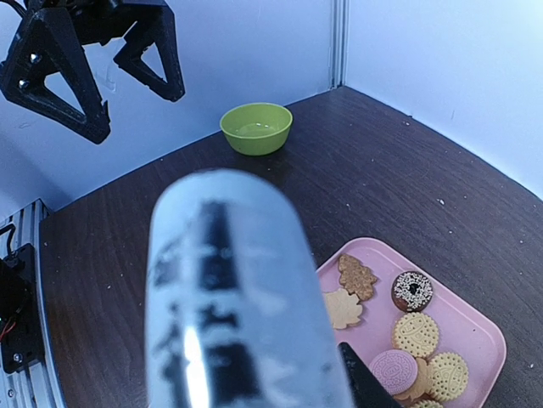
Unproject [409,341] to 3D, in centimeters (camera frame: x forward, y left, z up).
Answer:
(22.7, -12.4, -12.9)

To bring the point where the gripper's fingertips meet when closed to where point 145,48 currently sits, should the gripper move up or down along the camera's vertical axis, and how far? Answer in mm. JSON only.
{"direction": "up", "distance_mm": 186}

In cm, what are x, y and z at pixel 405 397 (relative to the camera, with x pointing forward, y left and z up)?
(18.4, -10.8, -16.2)

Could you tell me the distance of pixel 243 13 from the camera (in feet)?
1.49

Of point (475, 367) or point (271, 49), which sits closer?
point (475, 367)

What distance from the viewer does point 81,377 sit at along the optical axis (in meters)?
0.21

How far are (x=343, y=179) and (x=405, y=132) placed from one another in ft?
0.65

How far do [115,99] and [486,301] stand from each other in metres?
0.61

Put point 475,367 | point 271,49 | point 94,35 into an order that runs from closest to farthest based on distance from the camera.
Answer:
point 94,35 < point 475,367 < point 271,49

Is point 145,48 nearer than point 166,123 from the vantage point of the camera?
Yes

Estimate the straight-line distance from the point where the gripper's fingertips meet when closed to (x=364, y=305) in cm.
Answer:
20.0

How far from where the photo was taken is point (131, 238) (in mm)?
345

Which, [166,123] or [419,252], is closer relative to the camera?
[419,252]

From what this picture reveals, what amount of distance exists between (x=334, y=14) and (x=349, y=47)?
0.09 meters

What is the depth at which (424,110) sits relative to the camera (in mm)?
526

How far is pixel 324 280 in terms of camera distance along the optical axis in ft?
0.95

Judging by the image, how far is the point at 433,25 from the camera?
41.1cm

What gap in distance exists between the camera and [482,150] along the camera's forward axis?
448 millimetres

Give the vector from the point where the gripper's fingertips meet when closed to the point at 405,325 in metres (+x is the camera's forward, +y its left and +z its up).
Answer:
(0.145, -0.122, -0.063)

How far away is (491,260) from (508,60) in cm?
32.8

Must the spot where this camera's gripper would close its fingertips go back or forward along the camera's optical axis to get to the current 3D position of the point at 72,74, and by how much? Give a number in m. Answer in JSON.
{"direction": "forward", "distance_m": 0.019}

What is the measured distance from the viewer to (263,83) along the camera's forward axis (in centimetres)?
57.8

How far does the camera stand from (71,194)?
0.45m

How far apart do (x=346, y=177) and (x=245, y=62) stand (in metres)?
0.31

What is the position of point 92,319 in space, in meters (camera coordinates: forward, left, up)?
(0.263, 0.208, -0.133)

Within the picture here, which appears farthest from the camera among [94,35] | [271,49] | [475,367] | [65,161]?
[271,49]

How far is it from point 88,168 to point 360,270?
48.2cm
